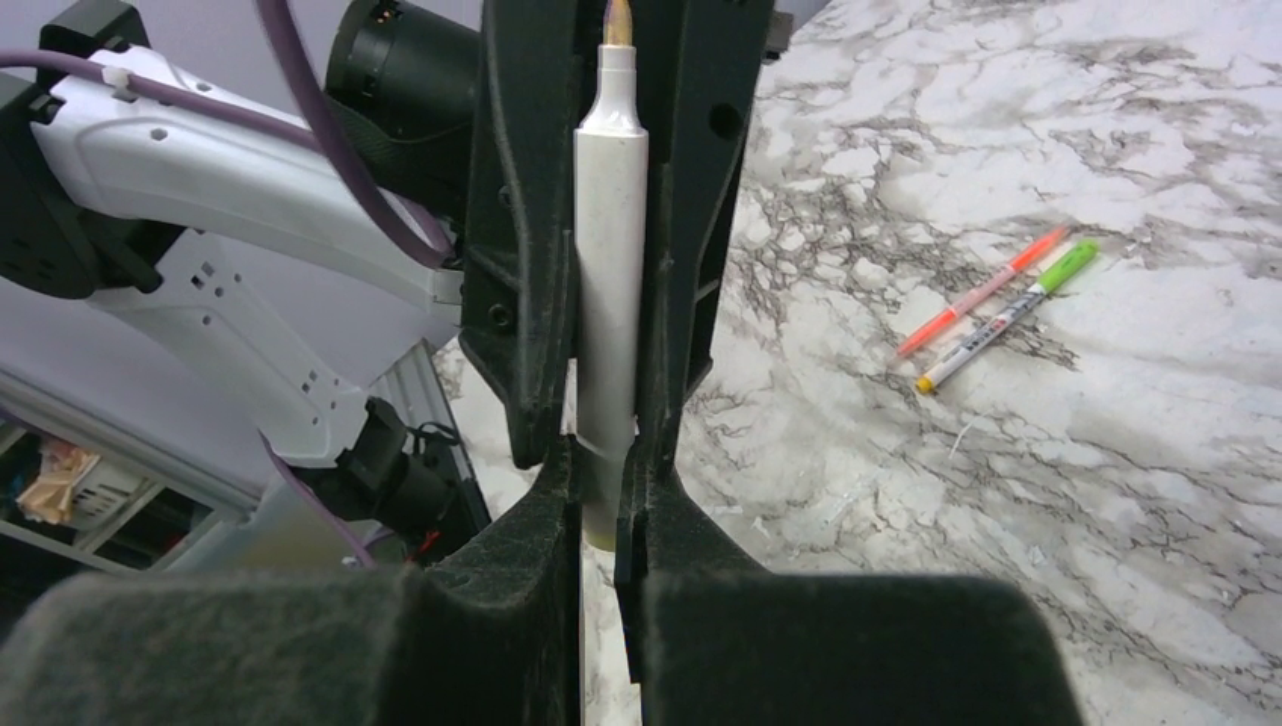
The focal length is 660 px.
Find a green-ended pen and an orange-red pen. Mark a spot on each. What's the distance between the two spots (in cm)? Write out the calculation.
Green-ended pen: at (1080, 256), depth ≈ 40.9 cm
Orange-red pen: at (1039, 248), depth ≈ 43.2 cm
Offset across the image ≈ 1.5 cm
Depth offset = 43.2 − 40.9 = 2.3 cm
Total distance = √(offset across the image² + depth offset²) = √(1.5² + 2.3²) = 2.7 cm
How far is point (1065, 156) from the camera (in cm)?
47.2
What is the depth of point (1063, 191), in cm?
45.6
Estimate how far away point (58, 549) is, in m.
2.134
